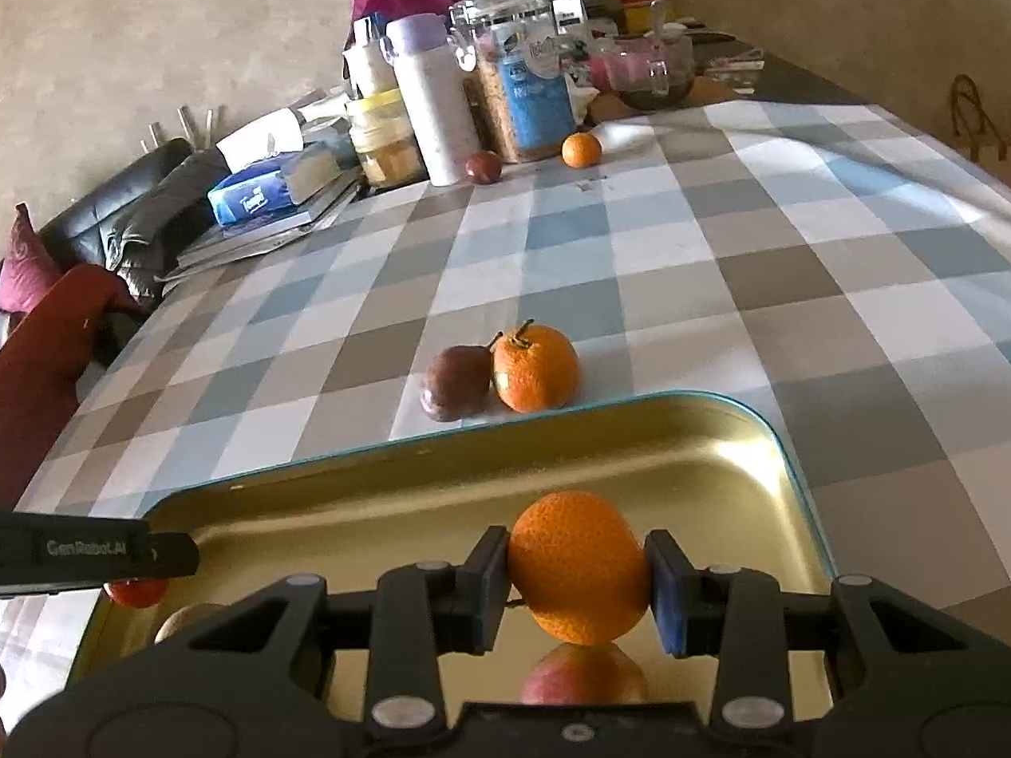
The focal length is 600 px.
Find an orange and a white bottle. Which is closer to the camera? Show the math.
Orange: at (577, 566), depth ≈ 11.9 cm
White bottle: at (417, 47), depth ≈ 49.8 cm
Comparison: 11.9 < 49.8
Answer: orange
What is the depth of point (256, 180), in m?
0.619
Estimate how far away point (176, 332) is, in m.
0.494
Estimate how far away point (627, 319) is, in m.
0.329
